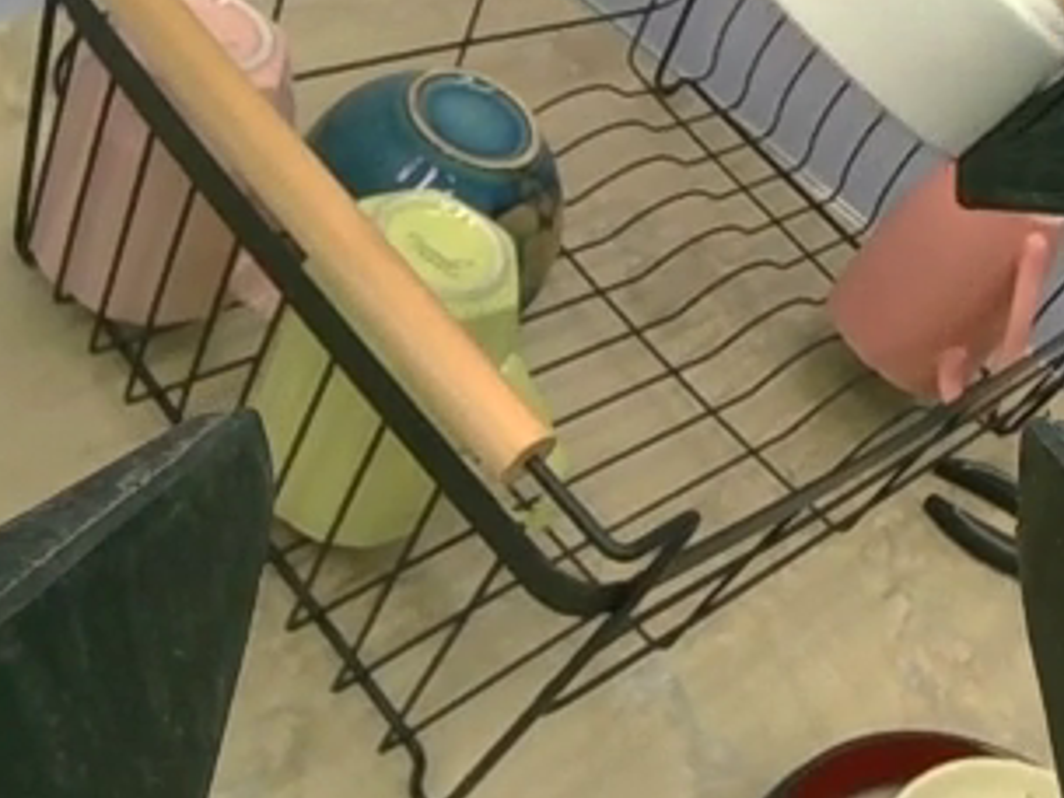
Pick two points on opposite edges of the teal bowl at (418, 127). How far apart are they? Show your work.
Physical size ≈ 10.2 cm
Opposite edges: (350, 91), (557, 222)
Size in pixels = √((557 − 350)² + (222 − 91)²) = 245 px
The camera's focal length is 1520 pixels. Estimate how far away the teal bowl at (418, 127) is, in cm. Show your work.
Depth = focal length × physical size / size in pixels = 1520 × 10.2 / 245 = 63.3 cm
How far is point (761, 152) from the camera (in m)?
0.88
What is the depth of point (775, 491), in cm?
67.9
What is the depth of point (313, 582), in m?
0.55
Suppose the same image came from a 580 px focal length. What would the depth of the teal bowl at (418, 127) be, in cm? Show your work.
Depth = focal length × physical size / size in pixels = 580 × 10.2 / 245 = 24.1 cm
